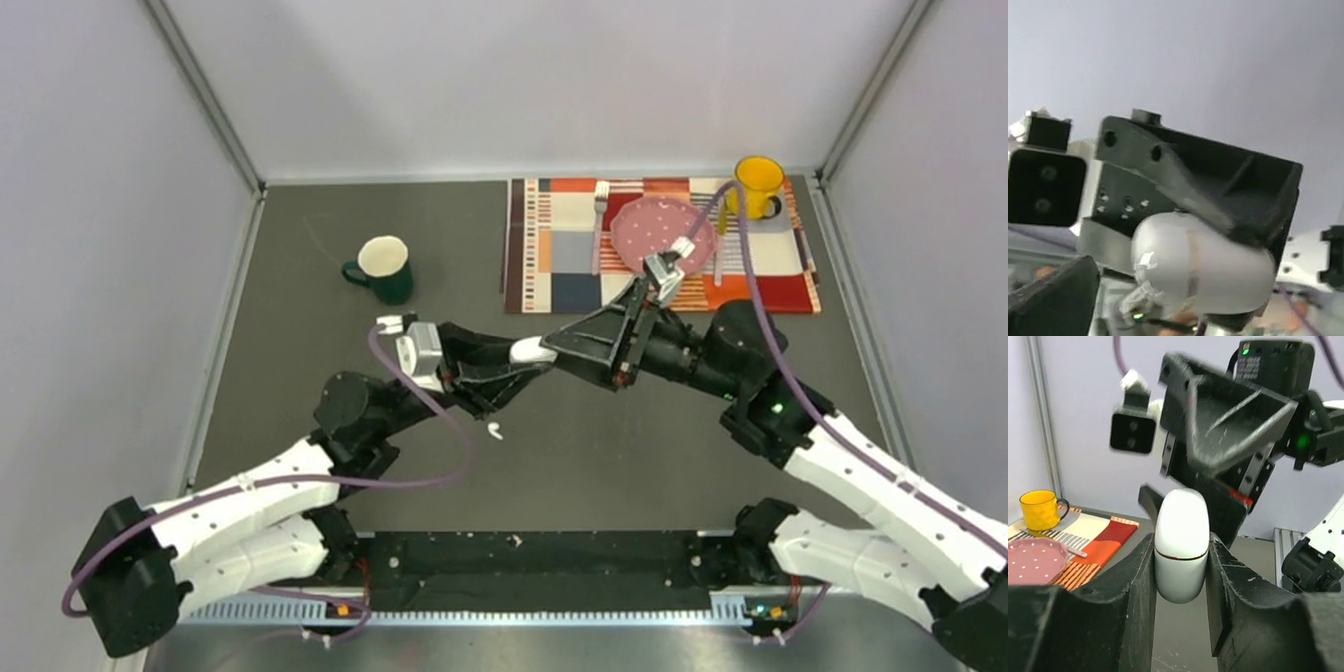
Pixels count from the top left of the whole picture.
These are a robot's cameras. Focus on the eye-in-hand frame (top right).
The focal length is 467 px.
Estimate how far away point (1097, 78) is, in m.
0.70
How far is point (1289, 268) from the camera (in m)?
0.53
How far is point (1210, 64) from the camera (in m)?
0.71
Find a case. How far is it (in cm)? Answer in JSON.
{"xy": [1203, 260], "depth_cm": 13.8}
